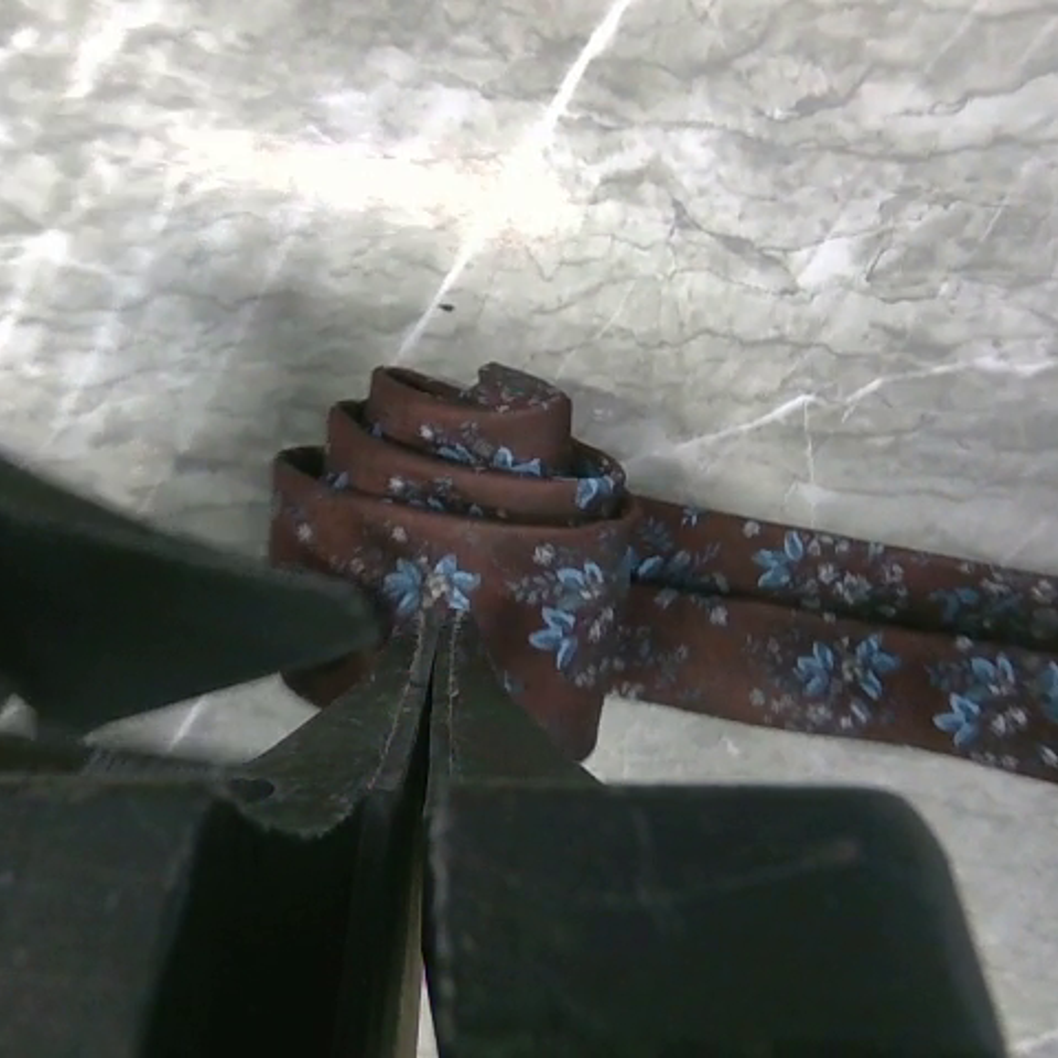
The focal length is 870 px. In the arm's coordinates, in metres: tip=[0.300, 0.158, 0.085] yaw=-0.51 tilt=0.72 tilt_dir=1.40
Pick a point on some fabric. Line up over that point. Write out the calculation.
Fabric: pixel (450, 497)
Spot straight below the gripper: (535, 542)
Error right in the picture ≈ -0.005 m
Error up in the picture ≈ 0.019 m
Picture right, in the arm's axes = (cos(yaw), sin(yaw)) = (cos(-0.51), sin(-0.51)) = (0.873, -0.488)
Picture up, in the arm's axes = (-sin(yaw), cos(yaw)) = (0.488, 0.873)
Move = error right · picture right + error up · picture up = -0.005 · (0.873, -0.488) + 0.019 · (0.488, 0.873) = (0.005, 0.019) m
Goal = tip + move = (0.300, 0.158) + (0.005, 0.019) = (0.305, 0.177) m
Distance to move = √(0.005² + 0.019²) = 0.01965 m
Lined up to begin with (within 0.02 m)? 0.01965 < 0.02, so yes
